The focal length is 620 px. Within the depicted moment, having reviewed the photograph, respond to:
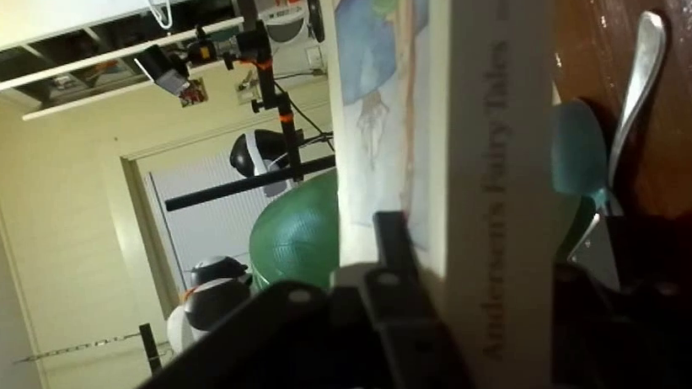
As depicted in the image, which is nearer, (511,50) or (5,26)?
(511,50)

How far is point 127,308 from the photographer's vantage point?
2926 millimetres

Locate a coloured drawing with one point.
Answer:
[373, 50]

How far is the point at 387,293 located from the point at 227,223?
2.892 m

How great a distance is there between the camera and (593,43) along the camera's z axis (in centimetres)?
42.6

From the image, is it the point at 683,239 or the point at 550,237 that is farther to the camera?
the point at 683,239

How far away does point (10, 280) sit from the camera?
293.2 centimetres

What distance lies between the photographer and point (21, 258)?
295.2cm

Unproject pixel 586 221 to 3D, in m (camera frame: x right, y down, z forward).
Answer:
(0.170, 0.019, 0.445)

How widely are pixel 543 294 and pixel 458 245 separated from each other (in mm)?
16

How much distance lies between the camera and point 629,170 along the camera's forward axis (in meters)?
0.416

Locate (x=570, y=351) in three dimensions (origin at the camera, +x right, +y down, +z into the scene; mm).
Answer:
(36, 25, 102)

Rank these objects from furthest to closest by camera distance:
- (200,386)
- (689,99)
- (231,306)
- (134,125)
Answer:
(134,125) > (231,306) > (689,99) > (200,386)

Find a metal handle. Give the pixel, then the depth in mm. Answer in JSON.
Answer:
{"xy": [641, 71], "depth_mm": 377}

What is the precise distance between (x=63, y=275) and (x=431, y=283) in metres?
3.160

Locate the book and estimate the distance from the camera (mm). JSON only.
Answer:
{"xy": [453, 100], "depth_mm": 99}

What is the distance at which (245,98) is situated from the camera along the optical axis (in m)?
2.896

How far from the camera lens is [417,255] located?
132mm

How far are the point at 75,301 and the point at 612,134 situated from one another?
116.79 inches

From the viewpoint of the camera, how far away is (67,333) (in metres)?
2.948
